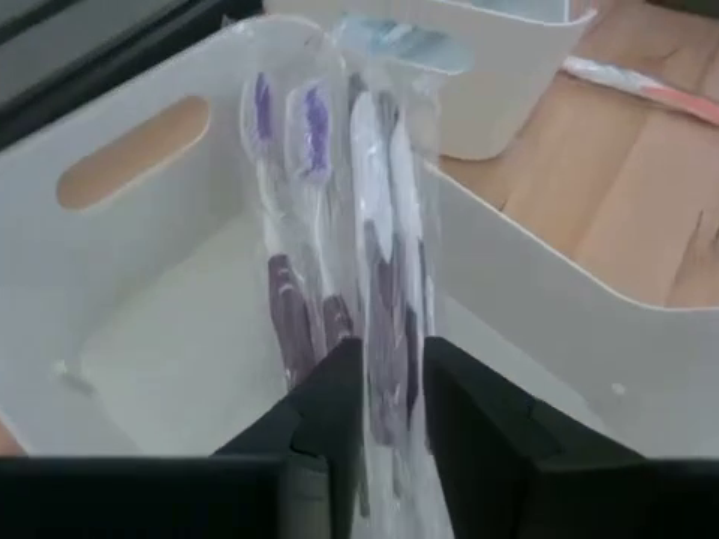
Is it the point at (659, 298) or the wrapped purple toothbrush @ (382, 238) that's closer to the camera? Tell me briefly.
The wrapped purple toothbrush @ (382, 238) sits closer.

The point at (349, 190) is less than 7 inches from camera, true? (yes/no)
Yes.

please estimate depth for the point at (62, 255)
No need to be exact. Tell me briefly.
Roughly 6 inches from the viewpoint.

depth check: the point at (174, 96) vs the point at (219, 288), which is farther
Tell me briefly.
The farther one is the point at (219, 288).

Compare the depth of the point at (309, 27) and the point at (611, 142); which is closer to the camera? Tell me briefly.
It looks like the point at (309, 27) is nearer.

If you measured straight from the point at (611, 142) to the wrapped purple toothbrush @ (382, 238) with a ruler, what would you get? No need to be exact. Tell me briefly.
That's roughly 8 inches.

